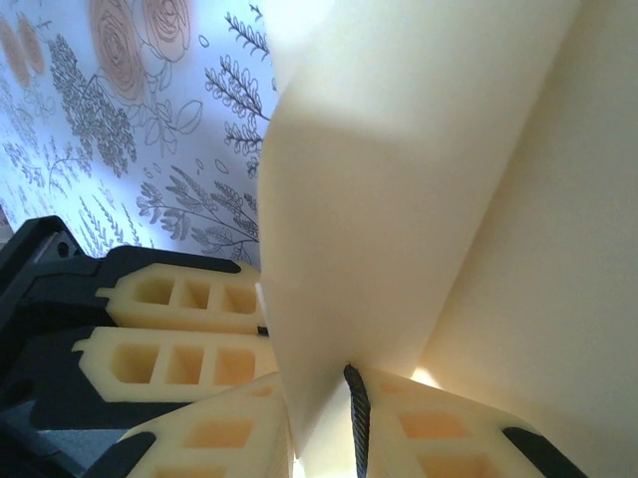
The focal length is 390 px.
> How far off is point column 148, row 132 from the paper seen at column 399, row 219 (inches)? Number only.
4.7
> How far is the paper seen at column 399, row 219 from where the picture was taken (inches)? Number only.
3.2
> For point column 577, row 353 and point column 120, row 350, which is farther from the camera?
point column 120, row 350
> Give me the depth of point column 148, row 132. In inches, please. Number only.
6.1
